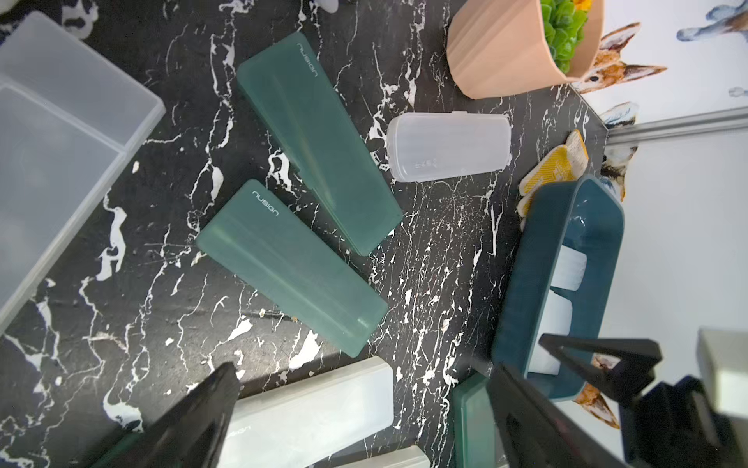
<question>What offset, measured in the gripper's frame, separates the fingertips from the plant pot @ (500, 59)?</question>
<answer>14.5 centimetres to the right, 11.3 centimetres up and 26.4 centimetres forward in the gripper frame.</answer>
<question>which direction should the robot hand go, and how much, to face the teal storage box @ (281, 78) straight on</question>
<answer>7.0 centimetres to the left and 9.4 centimetres up, roughly.</answer>
<question>Ignoring left-right and up-down, how far ahead of the fingers along the approach axis is the teal storage box @ (281, 78)?</question>
<answer>18.8 centimetres from the fingertips.</answer>
